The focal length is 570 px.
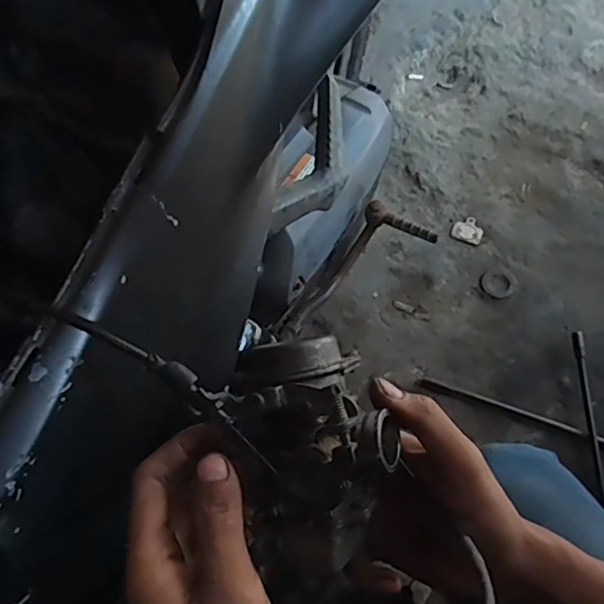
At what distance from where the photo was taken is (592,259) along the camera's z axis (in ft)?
3.094

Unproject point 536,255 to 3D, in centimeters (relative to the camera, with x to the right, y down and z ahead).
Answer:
(39.4, -7.7, 94.9)

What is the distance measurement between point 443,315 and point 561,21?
2.493 ft

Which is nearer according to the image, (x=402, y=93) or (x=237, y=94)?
(x=237, y=94)

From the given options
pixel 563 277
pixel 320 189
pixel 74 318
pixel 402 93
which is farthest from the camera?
pixel 402 93

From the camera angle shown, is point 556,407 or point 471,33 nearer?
point 556,407

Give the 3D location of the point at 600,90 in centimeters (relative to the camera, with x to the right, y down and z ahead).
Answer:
(59.0, -41.4, 113.7)

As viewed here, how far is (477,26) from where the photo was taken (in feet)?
3.993

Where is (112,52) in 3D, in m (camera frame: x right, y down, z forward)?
(-0.129, -0.170, 0.407)

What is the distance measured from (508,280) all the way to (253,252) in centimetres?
66.1

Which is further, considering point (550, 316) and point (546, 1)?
point (546, 1)

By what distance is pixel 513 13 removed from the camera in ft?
4.069

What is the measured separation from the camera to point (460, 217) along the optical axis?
1.001 metres

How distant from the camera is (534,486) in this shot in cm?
38.9

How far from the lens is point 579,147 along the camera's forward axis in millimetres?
1063

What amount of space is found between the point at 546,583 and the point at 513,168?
88.6cm

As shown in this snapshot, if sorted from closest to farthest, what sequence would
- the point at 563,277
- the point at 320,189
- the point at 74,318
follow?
the point at 74,318
the point at 320,189
the point at 563,277

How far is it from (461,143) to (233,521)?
98.1cm

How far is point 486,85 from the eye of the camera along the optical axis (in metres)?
1.153

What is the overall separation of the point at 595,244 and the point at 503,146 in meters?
0.259

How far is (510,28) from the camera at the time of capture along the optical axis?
1223mm

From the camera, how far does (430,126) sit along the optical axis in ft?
3.626

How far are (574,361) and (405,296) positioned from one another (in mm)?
274
